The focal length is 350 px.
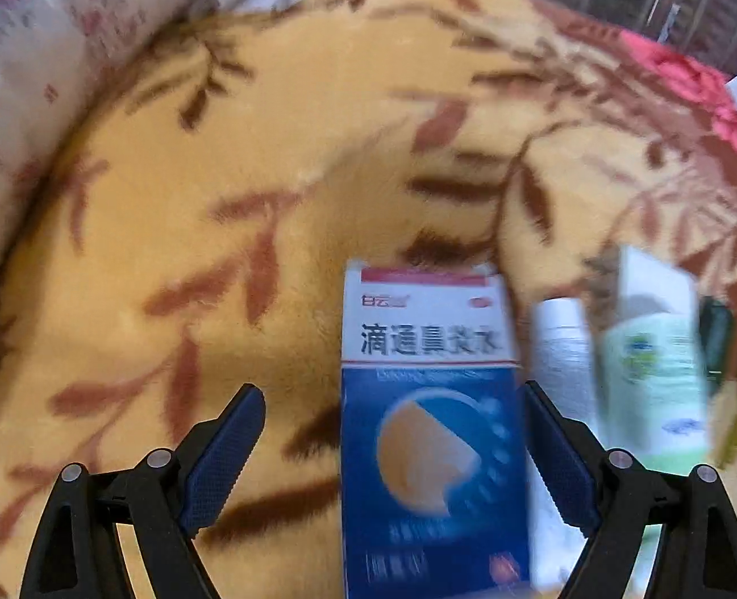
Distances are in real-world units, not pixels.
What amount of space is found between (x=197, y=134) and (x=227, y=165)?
4.3 cm

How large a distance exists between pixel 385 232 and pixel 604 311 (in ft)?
0.348

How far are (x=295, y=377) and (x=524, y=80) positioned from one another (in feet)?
0.842

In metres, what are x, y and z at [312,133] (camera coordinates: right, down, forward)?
(-0.032, -0.092, 0.177)

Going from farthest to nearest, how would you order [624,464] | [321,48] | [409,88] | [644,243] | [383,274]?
[321,48]
[409,88]
[644,243]
[383,274]
[624,464]

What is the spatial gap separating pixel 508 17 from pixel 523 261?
0.310m

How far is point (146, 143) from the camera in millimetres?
171

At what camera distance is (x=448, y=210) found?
0.151 m

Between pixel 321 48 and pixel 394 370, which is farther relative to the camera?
pixel 321 48

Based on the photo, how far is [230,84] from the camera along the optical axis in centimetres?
21.0

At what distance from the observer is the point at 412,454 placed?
7.9cm

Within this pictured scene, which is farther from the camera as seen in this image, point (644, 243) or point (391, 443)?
point (644, 243)

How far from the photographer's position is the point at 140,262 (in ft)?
0.469

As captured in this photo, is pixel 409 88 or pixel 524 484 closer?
pixel 524 484

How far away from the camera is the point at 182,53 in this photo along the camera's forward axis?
231 millimetres

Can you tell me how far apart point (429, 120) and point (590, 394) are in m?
0.165

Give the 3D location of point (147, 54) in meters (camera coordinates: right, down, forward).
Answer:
(-0.229, -0.244, 0.234)

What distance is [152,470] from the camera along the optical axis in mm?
64

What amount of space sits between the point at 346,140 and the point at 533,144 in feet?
0.357

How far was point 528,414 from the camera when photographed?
0.092m

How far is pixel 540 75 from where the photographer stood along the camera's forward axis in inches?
8.47

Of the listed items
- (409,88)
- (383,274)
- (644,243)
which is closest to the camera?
(383,274)

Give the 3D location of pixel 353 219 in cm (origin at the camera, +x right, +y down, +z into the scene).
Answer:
(-0.7, -3.4, 14.8)
